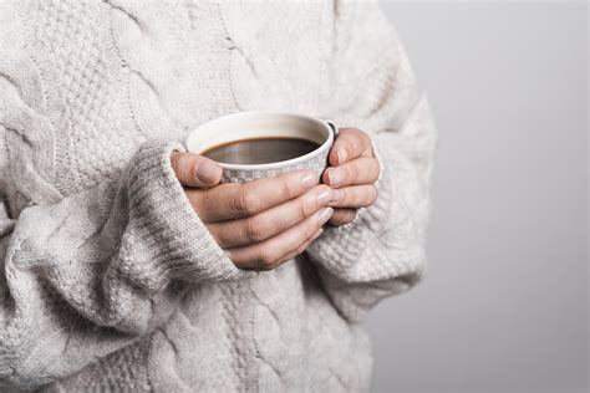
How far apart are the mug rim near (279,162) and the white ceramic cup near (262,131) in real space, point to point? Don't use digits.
four centimetres
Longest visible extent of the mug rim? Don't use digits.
ten centimetres
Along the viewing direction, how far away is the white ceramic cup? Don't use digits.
seventy-eight centimetres
